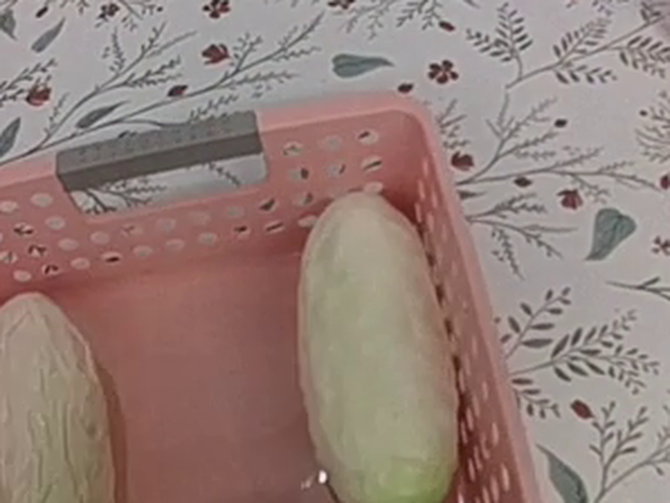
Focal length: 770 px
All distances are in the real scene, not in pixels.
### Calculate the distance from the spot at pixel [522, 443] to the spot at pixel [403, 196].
About 12.9cm apart.

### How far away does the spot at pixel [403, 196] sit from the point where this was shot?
Depth: 31.5cm.

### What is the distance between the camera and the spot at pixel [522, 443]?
About 21.6cm from the camera.

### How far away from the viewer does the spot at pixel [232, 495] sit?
29.2cm from the camera.

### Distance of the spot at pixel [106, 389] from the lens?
The depth is 31.8cm.

